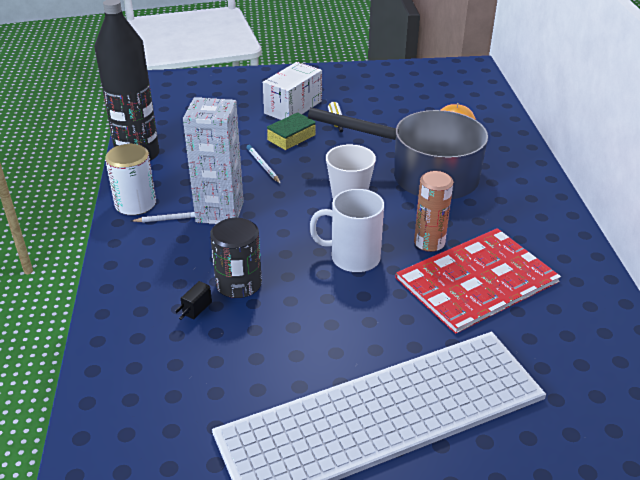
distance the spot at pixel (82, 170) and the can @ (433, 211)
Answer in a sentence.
Measured in 3D, the distance from the spot at pixel (82, 170) to the can @ (433, 211) is 1.96m.
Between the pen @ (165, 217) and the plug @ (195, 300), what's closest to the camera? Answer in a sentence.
Looking at the pen @ (165, 217) and the plug @ (195, 300), the camera sits closer to the plug.
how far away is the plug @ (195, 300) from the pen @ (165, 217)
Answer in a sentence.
The vector from the pen @ (165, 217) to the plug @ (195, 300) has a length of 0.26m.
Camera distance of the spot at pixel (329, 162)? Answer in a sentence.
Seen from the camera, the spot at pixel (329, 162) lies at a depth of 1.39m.
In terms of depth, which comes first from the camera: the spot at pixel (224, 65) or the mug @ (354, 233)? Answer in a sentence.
Weighing the spot at pixel (224, 65) against the mug @ (354, 233) for camera distance, the nearer is the mug @ (354, 233).
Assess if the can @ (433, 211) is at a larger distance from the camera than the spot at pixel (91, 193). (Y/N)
N
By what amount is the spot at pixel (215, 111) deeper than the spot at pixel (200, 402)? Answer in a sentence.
The depth of the spot at pixel (215, 111) exceeds that of the spot at pixel (200, 402) by 0.20m.
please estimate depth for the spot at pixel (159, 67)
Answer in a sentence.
From the lens, the spot at pixel (159, 67) is about 2.55m away.
